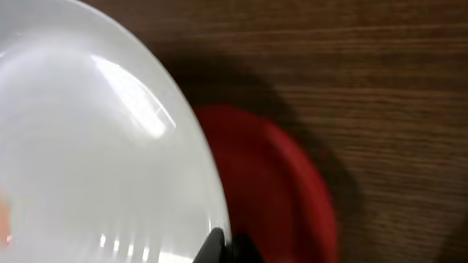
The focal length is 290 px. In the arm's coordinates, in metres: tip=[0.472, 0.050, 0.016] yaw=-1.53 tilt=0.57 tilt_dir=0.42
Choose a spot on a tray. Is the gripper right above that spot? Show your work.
Tray: at (276, 201)
Spot straight below the gripper: (242, 226)
Error right in the picture ≈ 0.014 m
Error up in the picture ≈ 0.011 m
Picture right, in the arm's axes = (cos(yaw), sin(yaw)) = (cos(-1.53), sin(-1.53)) = (0.041, -0.999)
Picture up, in the arm's axes = (-sin(yaw), cos(yaw)) = (0.999, 0.041)
Move = error right × picture right + error up × picture up = 0.014 × (0.041, -0.999) + 0.011 × (0.999, 0.041) = (0.012, -0.014) m
Target = tip + move = (0.472, 0.050) + (0.012, -0.014) = (0.484, 0.036) m
Distance to move = √(0.012² + (-0.014)²) = 0.018 m
Lined up (within 0.02 m)? 0.018 < 0.02, so yes
